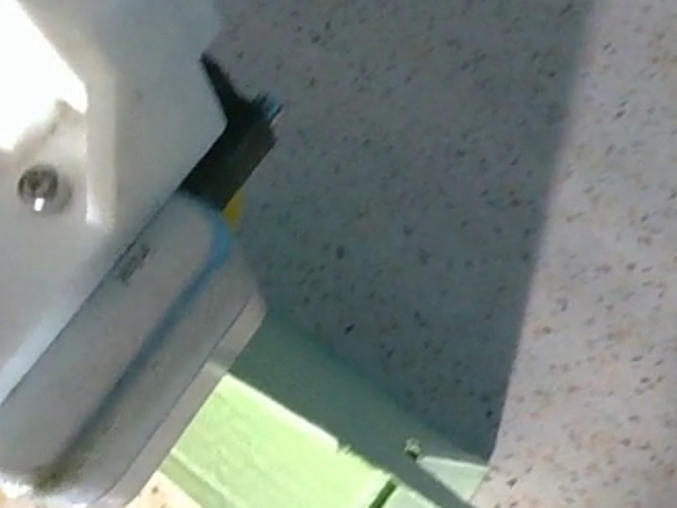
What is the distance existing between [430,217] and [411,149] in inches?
1.13

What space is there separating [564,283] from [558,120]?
6.3 cm

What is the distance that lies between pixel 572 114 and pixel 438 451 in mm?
136

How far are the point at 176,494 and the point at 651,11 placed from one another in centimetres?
25.0

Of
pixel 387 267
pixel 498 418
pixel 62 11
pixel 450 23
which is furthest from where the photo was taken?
pixel 450 23

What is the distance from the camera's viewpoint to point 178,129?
102 mm

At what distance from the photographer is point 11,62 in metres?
0.099

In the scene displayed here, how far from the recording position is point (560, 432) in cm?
26.2

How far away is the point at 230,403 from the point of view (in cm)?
19.0

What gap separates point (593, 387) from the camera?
263mm

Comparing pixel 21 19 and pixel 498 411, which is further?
pixel 498 411

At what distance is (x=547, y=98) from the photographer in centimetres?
29.9

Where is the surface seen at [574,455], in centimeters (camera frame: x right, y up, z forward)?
(7.9, -6.7, 25.8)

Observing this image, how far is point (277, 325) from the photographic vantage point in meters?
0.289

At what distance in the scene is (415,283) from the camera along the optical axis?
29.3cm

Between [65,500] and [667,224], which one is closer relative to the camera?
[65,500]

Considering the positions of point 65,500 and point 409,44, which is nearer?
point 65,500

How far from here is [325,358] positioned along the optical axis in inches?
10.91

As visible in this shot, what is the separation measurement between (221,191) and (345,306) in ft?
0.633

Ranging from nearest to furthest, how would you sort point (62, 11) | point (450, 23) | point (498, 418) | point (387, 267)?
1. point (62, 11)
2. point (498, 418)
3. point (387, 267)
4. point (450, 23)

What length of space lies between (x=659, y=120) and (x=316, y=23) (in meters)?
0.143

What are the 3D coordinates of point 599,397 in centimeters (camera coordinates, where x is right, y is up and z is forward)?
(8.8, -4.8, 26.1)

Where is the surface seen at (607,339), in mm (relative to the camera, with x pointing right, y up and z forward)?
(92, -29, 266)
